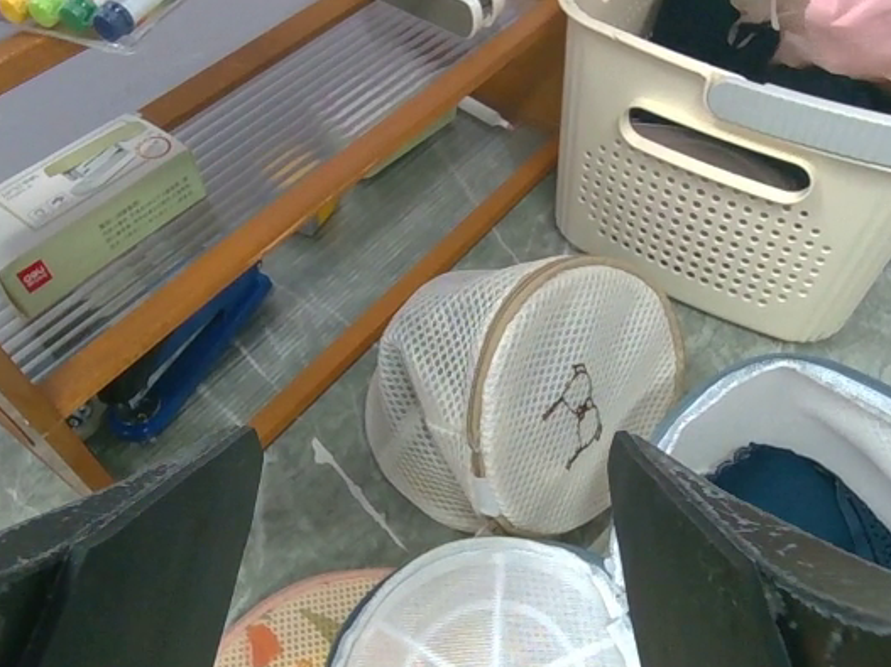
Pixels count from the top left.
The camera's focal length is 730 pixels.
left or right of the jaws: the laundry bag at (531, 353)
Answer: Right.
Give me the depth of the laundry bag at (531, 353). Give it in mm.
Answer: ~365 mm.
